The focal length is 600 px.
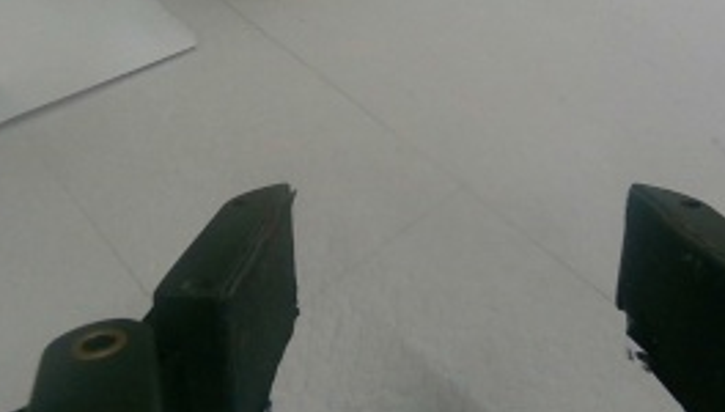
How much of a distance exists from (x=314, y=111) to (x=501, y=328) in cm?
9.8

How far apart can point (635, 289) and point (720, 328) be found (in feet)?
0.07

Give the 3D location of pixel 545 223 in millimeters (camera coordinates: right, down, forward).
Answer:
(55, 5, 177)

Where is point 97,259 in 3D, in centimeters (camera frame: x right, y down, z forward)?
(-7.1, 1.4, 16.6)

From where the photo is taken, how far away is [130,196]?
180mm

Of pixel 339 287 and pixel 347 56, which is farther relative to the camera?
pixel 347 56

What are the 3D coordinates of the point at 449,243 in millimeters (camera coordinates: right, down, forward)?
(25, 11, 172)

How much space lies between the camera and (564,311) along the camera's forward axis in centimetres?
15.7

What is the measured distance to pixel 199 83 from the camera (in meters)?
0.21

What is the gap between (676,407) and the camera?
0.461 feet

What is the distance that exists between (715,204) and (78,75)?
0.22m

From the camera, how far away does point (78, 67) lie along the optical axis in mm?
218

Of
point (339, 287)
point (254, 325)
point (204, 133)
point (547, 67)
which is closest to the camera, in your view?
point (254, 325)

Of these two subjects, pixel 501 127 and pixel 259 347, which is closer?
pixel 259 347

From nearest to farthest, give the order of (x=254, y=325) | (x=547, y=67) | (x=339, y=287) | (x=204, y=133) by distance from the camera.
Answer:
(x=254, y=325) < (x=339, y=287) < (x=204, y=133) < (x=547, y=67)

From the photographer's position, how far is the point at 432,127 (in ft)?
0.67

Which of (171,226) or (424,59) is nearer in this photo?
(171,226)

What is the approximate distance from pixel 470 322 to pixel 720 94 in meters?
0.15

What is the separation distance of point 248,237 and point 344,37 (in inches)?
6.69

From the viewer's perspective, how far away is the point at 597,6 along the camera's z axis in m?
0.26

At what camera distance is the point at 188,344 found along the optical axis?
6.9cm

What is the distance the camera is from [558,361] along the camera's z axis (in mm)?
148
